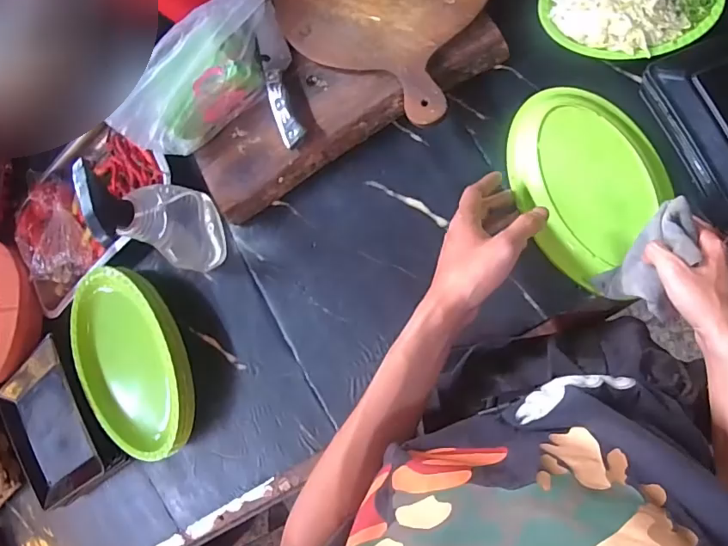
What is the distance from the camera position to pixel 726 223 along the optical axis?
479mm

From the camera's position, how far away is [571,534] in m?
0.217

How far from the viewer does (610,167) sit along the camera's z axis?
1.596ft

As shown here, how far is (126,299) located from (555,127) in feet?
1.715

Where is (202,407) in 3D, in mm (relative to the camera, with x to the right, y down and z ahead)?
(-209, 159, 630)

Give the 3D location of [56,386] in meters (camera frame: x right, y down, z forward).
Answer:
(-0.429, 0.127, 0.620)

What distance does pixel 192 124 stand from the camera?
22.90 inches

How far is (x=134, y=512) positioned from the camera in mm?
659

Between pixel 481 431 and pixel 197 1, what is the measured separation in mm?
625

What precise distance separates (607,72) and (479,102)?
15.2cm

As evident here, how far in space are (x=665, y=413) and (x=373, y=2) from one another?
51.8 centimetres

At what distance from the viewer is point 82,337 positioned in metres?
0.619

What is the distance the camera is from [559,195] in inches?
20.01

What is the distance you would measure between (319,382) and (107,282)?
299 mm

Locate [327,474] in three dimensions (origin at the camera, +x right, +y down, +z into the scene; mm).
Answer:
(-33, 154, 390)

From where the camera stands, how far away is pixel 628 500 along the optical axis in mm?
233

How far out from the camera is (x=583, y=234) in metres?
0.499
